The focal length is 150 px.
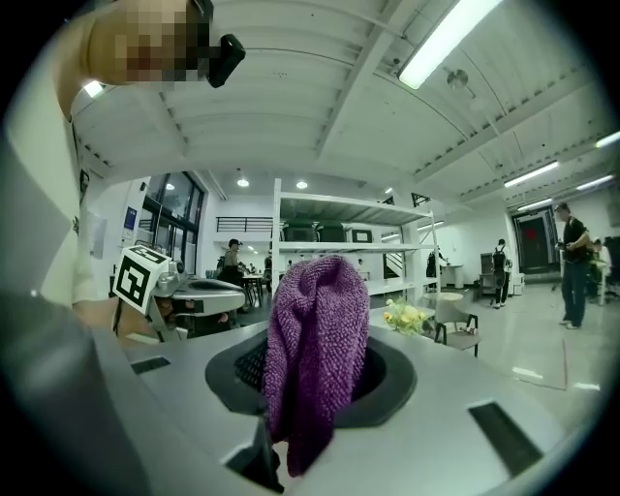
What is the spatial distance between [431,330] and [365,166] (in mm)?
2895

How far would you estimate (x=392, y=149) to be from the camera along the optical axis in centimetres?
179.7

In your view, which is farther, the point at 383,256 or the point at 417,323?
the point at 383,256

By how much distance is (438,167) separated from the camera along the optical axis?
1.814 meters

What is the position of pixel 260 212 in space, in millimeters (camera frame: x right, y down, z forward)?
(-2504, -1708, 6797)

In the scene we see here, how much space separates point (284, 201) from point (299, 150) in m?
1.097

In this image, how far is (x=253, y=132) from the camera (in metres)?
1.489

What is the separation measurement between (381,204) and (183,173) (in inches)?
250.57

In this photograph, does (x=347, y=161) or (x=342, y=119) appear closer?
(x=342, y=119)

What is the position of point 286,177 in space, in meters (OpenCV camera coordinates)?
(-0.997, -2.749, 5.385)

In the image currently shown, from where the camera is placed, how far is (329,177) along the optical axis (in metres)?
5.507

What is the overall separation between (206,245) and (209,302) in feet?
23.394

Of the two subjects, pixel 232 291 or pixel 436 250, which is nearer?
pixel 232 291

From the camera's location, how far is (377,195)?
5.902 m

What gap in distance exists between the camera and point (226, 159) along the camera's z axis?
5.186ft

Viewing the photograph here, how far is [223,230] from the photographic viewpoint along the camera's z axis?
21.310ft

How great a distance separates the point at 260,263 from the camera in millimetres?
6681

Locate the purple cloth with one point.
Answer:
(316, 354)
